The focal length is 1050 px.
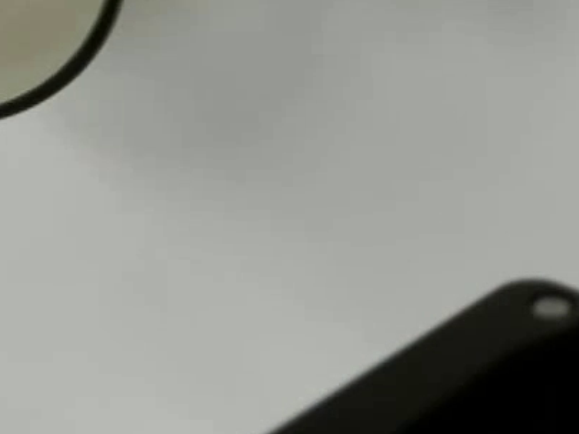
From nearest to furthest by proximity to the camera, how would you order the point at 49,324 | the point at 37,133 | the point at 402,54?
1. the point at 402,54
2. the point at 37,133
3. the point at 49,324

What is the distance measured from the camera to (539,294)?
120 mm

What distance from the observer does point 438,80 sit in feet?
1.018

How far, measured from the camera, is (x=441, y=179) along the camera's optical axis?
1.086ft

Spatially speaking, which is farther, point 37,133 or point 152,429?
point 152,429

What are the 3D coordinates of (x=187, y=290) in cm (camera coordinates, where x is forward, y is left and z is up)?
(37.6, 3.2, -2.4)

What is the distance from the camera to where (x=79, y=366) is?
1.329 feet

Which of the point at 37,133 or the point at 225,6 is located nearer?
the point at 225,6

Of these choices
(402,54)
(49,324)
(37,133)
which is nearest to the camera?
(402,54)

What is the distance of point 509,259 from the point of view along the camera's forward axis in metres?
0.345

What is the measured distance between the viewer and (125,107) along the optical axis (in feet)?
1.101

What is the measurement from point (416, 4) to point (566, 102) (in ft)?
0.178

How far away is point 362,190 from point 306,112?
0.033 meters

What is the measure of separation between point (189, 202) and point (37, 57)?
0.121 m

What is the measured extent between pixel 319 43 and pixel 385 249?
7.8cm

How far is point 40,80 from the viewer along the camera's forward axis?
8.97 inches

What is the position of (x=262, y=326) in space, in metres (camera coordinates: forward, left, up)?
(0.380, 0.008, -0.037)

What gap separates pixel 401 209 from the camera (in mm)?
341

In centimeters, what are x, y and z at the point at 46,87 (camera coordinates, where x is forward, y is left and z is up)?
(22.7, 4.7, 2.7)

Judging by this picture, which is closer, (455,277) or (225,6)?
(225,6)

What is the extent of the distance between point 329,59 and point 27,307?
14.6 cm

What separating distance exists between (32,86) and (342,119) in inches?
4.53

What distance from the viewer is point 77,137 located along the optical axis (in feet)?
1.132
